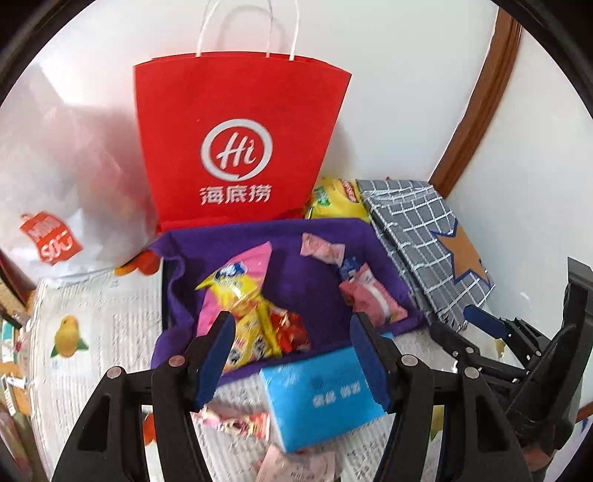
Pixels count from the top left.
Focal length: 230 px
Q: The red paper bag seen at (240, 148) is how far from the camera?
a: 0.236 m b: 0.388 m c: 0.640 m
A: a: 0.236 m
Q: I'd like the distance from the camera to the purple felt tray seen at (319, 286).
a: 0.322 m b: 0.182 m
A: a: 0.322 m
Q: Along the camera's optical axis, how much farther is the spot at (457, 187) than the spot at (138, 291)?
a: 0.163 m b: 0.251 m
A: b: 0.251 m
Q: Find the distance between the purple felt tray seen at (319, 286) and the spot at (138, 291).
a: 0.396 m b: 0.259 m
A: b: 0.259 m
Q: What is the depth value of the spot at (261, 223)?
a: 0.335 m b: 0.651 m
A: a: 0.335 m
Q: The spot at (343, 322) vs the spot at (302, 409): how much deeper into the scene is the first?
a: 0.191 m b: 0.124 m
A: b: 0.124 m
